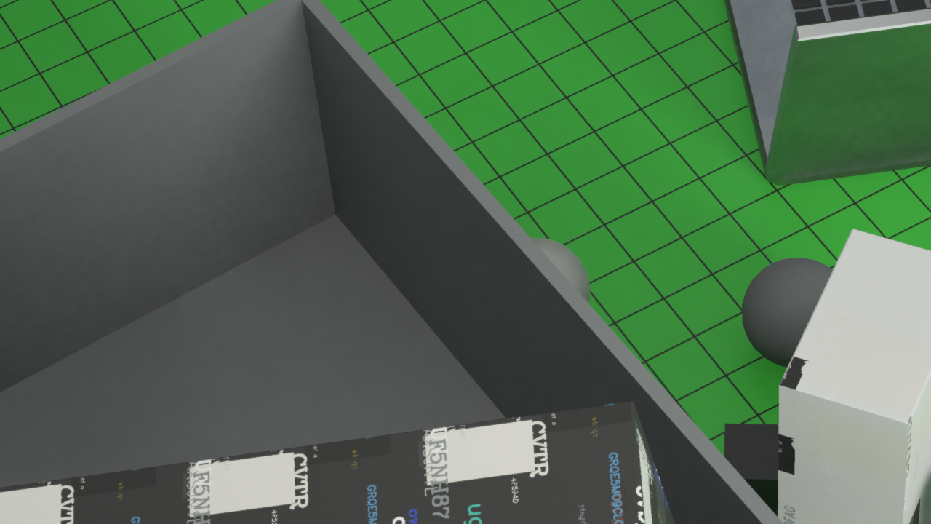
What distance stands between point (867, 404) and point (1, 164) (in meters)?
0.443

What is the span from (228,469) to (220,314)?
16.75 inches

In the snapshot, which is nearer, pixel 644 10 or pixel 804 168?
pixel 804 168

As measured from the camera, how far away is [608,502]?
1.215 m

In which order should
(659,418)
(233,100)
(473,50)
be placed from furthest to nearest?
(473,50), (233,100), (659,418)

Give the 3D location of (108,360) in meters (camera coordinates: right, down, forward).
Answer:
(-0.188, 0.052, 1.662)

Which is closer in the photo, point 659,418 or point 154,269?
point 659,418

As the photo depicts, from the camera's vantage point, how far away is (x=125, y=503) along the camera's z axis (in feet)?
4.126

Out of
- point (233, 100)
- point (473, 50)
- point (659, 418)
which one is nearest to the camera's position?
point (659, 418)

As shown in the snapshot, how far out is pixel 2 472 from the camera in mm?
1621

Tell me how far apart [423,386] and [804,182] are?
241 mm

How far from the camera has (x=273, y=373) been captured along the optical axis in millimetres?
1649

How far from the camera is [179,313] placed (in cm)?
167.9

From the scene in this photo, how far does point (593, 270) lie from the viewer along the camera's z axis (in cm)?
168.1

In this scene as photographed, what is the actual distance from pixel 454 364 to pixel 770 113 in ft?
0.768

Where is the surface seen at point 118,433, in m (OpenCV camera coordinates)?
(-0.179, 0.088, 1.631)

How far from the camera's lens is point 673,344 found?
5.400ft

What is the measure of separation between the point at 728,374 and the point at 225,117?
291 millimetres

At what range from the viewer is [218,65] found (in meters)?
1.583

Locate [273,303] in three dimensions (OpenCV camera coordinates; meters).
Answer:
(-0.102, 0.022, 1.679)

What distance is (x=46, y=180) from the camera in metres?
1.568

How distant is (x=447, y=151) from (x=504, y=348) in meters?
0.112
